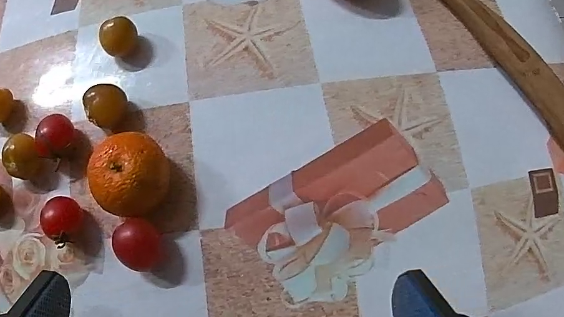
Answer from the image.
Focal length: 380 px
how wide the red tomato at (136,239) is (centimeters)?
2.1 cm
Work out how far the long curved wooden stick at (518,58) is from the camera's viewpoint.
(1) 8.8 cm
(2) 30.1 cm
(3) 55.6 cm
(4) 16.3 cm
(4) 16.3 cm
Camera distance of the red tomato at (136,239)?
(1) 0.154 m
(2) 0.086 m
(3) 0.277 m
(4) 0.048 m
(1) 0.154 m
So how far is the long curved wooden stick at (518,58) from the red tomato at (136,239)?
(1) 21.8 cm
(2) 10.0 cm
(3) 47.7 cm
(1) 21.8 cm
